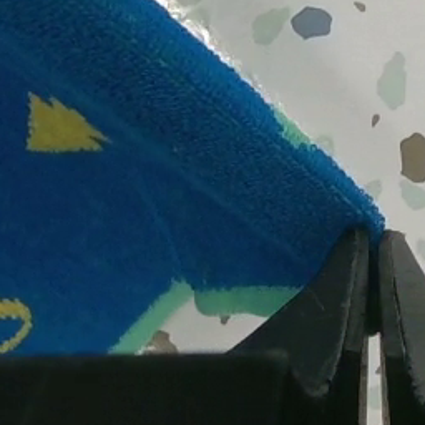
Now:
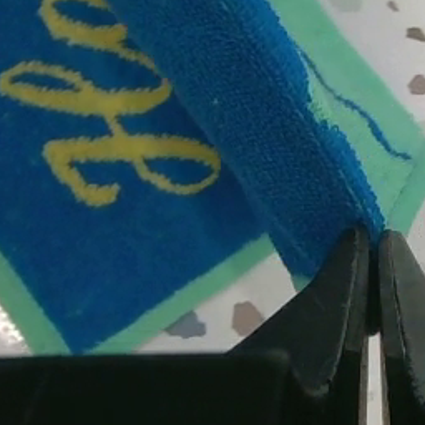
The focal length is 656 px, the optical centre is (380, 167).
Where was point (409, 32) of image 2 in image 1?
hidden
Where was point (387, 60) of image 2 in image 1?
hidden
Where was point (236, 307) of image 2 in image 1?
out of view
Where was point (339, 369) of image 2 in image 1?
on the gripper
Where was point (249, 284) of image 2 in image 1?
hidden
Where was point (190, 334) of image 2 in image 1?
out of view
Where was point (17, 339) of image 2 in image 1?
out of view
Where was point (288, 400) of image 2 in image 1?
on the gripper
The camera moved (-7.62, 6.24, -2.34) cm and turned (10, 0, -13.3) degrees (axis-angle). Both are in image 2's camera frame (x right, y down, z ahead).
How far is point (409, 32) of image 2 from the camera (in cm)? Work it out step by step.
Match in image 1: hidden, so can't triangulate
Estimated depth ≈ 26.2 cm
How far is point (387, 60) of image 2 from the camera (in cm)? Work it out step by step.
Match in image 1: hidden, so can't triangulate
Estimated depth ≈ 26.0 cm
